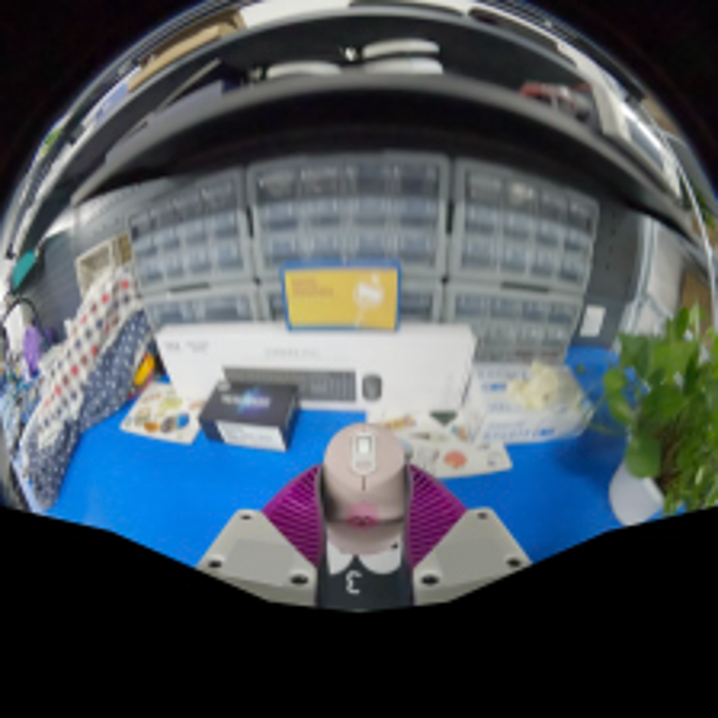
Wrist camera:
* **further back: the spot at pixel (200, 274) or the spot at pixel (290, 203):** spot at pixel (200, 274)
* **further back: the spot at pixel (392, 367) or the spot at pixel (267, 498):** spot at pixel (392, 367)
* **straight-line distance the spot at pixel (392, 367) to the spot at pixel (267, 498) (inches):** 10
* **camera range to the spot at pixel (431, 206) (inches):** 13
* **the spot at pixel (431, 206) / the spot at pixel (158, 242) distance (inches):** 19
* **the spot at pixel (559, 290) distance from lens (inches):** 15
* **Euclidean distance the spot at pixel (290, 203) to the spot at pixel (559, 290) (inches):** 18
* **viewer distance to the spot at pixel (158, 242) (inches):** 15
